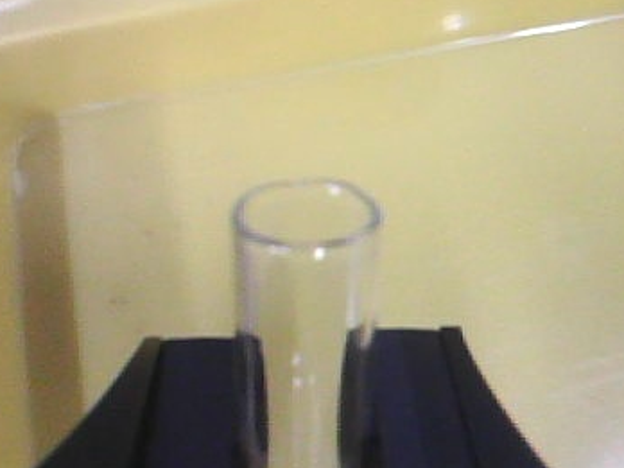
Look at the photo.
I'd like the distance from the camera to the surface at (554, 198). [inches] about 8.7 in
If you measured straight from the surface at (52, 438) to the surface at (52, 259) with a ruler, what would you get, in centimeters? about 4.4 cm
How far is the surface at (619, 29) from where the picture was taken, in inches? about 8.9 in
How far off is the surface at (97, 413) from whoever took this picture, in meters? about 0.092 m
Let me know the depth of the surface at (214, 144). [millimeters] about 229 mm
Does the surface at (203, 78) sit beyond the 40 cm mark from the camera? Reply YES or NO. NO
